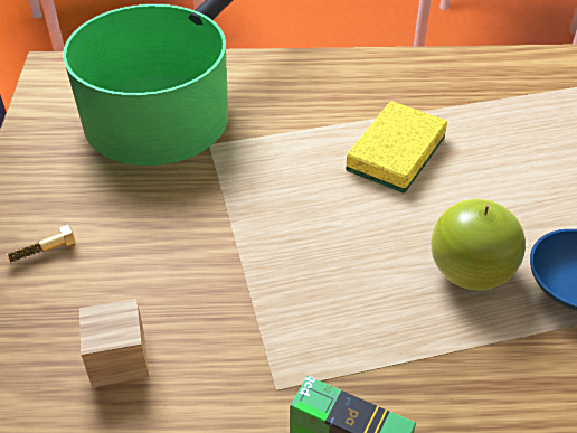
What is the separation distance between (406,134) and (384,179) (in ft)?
0.206

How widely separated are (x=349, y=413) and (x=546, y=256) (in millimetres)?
294

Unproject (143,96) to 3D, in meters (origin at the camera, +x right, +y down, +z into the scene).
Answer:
(-0.142, -0.118, 0.761)

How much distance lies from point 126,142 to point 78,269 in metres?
0.152

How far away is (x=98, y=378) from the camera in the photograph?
2.072ft

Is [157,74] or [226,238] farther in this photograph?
[157,74]

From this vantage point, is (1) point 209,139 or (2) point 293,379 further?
(1) point 209,139

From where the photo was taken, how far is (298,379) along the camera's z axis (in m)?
0.641

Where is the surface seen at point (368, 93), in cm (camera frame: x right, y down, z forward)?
(9.5, -14.7, 92.2)

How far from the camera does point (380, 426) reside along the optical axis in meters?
0.524

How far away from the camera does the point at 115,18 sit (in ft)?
2.864

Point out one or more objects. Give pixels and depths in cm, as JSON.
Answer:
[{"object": "cube", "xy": [113, 342], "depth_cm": 61.2}, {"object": "pot", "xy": [154, 64], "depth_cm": 92.8}]

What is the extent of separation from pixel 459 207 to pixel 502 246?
53 millimetres

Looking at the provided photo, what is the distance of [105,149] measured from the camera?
0.829 metres

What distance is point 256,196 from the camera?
79.5 cm

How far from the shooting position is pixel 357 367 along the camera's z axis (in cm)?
64.9

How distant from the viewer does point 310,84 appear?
36.77 inches
